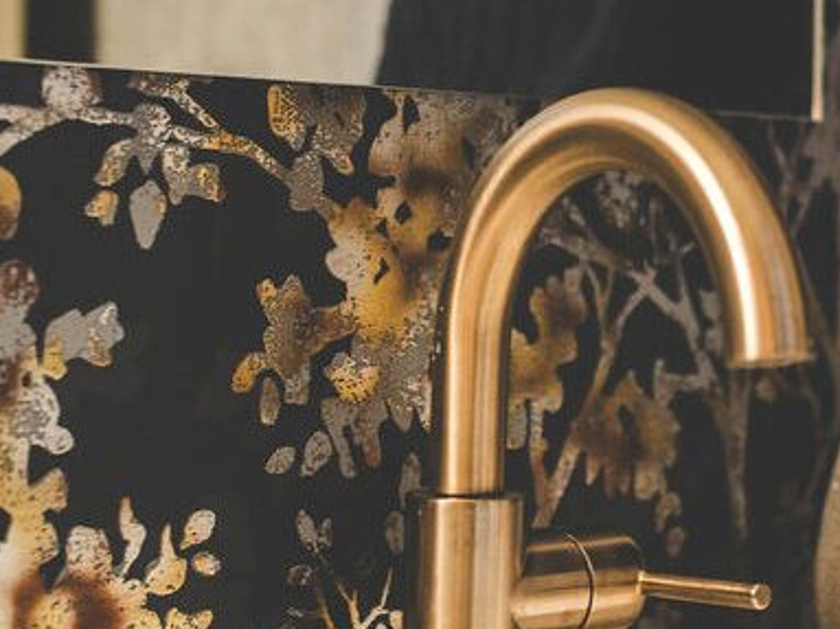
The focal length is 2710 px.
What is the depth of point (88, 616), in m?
0.81
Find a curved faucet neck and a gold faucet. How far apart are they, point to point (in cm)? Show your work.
Curved faucet neck: pixel (527, 202), depth ≈ 81.6 cm
Gold faucet: pixel (470, 432), depth ≈ 82.1 cm
Gap across the image ≈ 7.2 cm
Depth gap = 82.1 - 81.6 = 0.5 cm
Distance = sqrt(gap across the image^2 + depth gap^2) = sqrt(7.2^2 + 0.5^2) = 7.2 cm
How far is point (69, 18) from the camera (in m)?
0.80
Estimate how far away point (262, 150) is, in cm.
84.2
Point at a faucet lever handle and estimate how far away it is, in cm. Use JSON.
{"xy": [606, 588], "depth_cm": 85.4}
